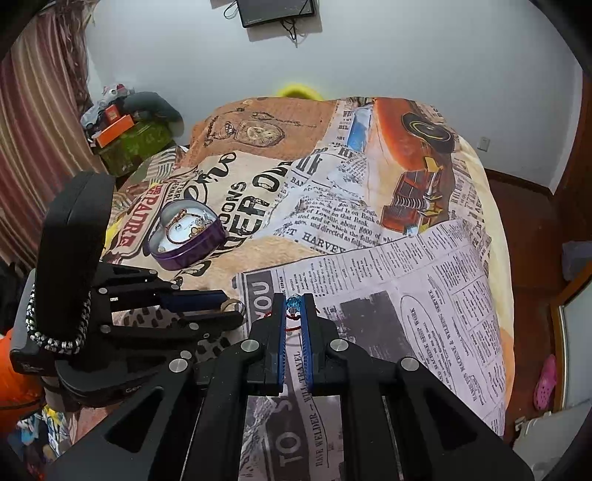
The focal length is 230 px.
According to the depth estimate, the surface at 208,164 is 45.1 centimeters from the camera.
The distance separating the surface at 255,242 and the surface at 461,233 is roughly 27.3 centimeters.
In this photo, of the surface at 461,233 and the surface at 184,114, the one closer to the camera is the surface at 461,233.
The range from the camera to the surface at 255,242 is 24.3 centimeters.
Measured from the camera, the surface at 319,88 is 108.9 centimeters away.
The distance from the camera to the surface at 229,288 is 20.7 centimeters.
